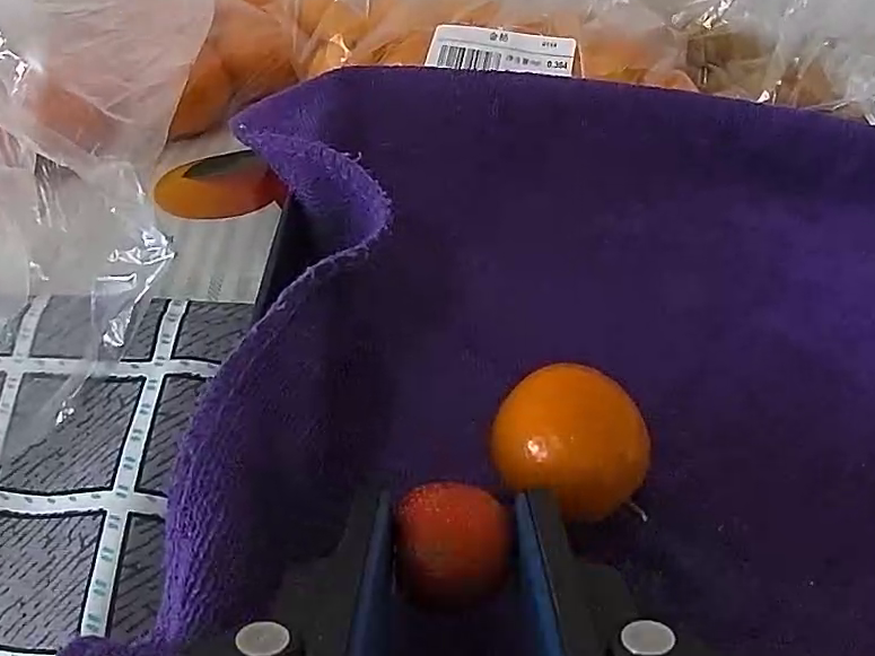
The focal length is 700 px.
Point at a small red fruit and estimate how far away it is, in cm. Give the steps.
Position in the image: (451, 527)
Edges: (453, 482), (453, 608)
Size in the image = 608 - 482 = 126 px
Actual size ≈ 2.1 cm
Depth = focal length · actual size / size in the image = 700 · 2.1 / 126 = 11.7 cm
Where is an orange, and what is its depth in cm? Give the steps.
Position in the image: (570, 431)
Edges: (502, 402), (643, 478)
Size in the image = √((643 - 502)² + (478 - 402)²) = 160 px
Actual size ≈ 3.2 cm
Depth = focal length · actual size / size in the image = 700 · 3.2 / 160 = 14.0 cm
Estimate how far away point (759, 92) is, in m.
0.26
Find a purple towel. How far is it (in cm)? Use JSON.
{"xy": [833, 314], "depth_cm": 19.6}
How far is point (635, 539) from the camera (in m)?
0.14
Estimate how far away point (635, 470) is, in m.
0.13
